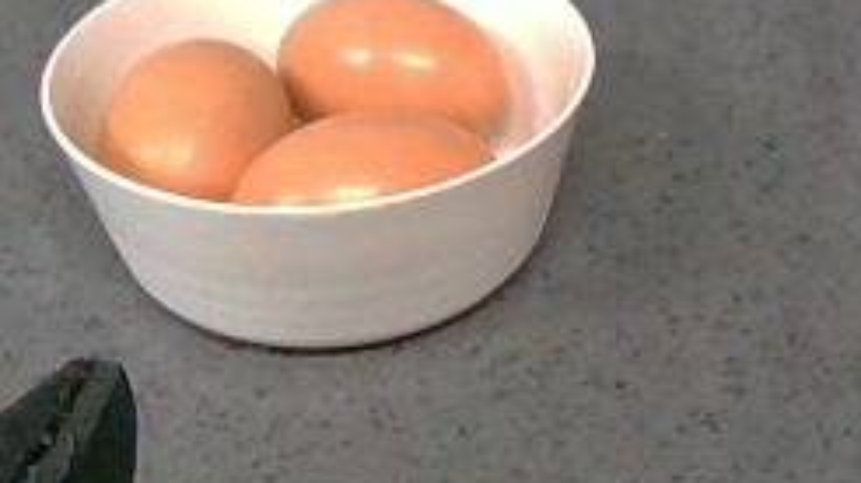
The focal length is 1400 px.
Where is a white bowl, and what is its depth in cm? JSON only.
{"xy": [306, 278], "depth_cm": 27.0}
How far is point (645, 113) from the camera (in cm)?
37.9
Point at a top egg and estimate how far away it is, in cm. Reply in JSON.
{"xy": [369, 50], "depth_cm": 32.8}
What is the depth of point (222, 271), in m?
0.27
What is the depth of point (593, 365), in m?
0.29
